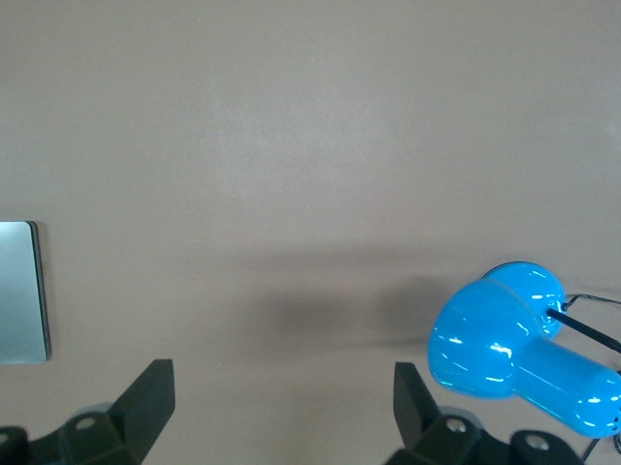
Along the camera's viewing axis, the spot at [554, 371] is twenty-eight centimetres out.
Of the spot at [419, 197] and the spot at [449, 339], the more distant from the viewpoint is the spot at [419, 197].
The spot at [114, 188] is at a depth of fifty-three centimetres.
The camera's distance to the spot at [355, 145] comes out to fifty-two centimetres.
